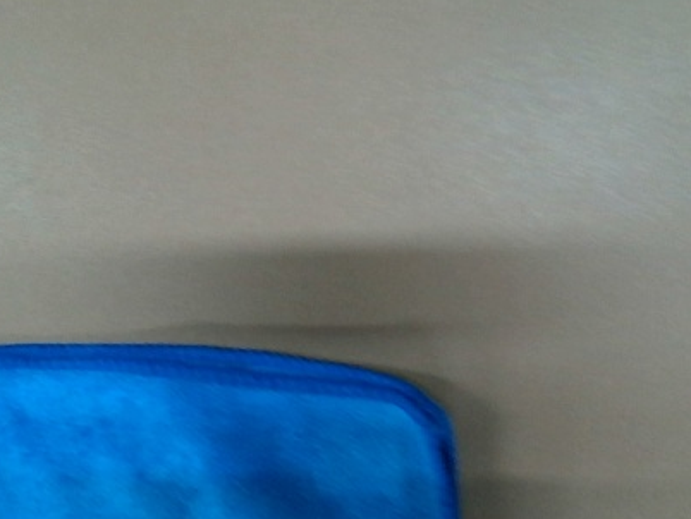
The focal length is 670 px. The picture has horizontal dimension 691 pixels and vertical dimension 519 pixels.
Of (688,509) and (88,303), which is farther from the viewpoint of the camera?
(88,303)

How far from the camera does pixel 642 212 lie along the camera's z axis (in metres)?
0.189

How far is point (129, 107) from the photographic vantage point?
0.711 feet

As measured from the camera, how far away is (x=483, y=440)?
20.2cm

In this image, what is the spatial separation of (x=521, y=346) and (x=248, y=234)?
0.091 m

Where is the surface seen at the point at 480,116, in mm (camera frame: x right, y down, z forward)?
(39, -42, 197)

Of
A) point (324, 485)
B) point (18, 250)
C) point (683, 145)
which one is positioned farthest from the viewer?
point (18, 250)

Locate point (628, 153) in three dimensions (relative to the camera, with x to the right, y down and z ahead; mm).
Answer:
(81, -30, 189)

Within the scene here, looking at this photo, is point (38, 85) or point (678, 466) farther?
point (38, 85)

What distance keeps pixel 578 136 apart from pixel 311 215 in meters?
0.082

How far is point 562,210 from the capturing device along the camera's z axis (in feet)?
0.635

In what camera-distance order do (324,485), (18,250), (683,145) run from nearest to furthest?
(683,145) < (324,485) < (18,250)

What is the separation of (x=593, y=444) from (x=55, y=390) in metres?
0.175

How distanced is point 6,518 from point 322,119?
176 mm

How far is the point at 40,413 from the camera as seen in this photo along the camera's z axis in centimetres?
22.4

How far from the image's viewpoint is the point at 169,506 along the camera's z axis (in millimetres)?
218

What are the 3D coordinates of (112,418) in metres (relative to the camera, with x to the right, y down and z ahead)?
(-0.077, 0.053, 0.219)

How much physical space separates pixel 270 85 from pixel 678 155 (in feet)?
0.395

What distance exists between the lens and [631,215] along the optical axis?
7.48 inches

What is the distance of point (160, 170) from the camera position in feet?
0.709

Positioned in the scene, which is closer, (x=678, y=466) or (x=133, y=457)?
(x=678, y=466)

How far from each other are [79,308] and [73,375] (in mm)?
22

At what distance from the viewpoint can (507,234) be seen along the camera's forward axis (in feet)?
0.646
